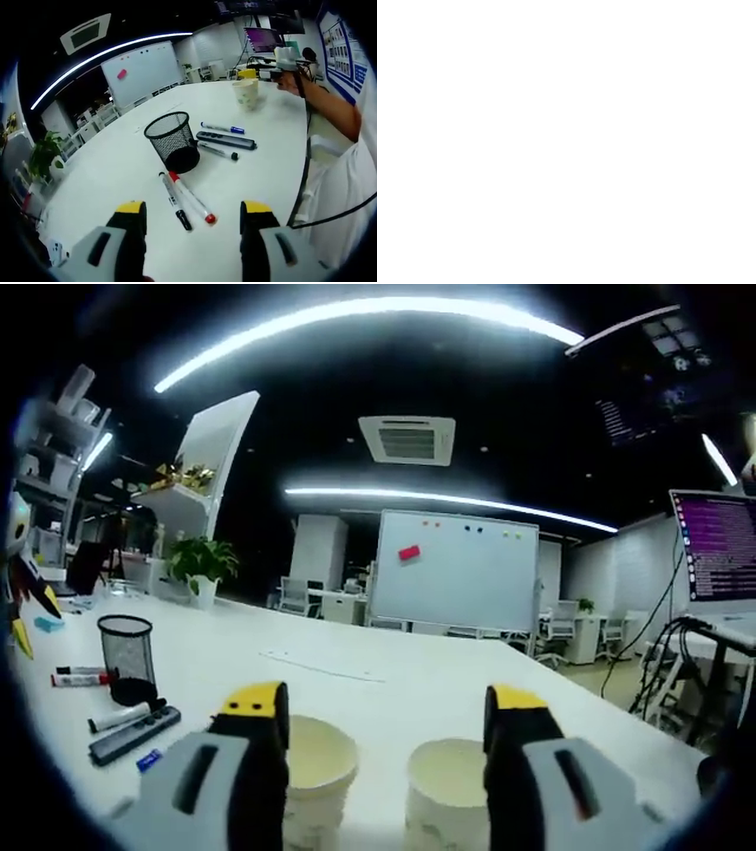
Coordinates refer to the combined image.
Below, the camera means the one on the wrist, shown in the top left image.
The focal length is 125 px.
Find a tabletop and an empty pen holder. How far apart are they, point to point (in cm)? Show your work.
Tabletop: at (118, 170), depth ≈ 32.0 cm
Empty pen holder: at (170, 141), depth ≈ 20.1 cm
Gap across the image ≈ 20.7 cm
Depth gap = 32.0 - 20.1 = 11.9 cm
Distance = √(gap across the image² + depth gap²) = √(20.7² + 11.9²) = 23.9 cm
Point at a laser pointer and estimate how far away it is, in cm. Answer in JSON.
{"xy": [226, 141], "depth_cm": 26.8}
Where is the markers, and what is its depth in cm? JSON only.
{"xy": [190, 197], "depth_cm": 18.2}
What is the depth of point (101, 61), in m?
2.779
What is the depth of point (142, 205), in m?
0.094
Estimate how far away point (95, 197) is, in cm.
24.8
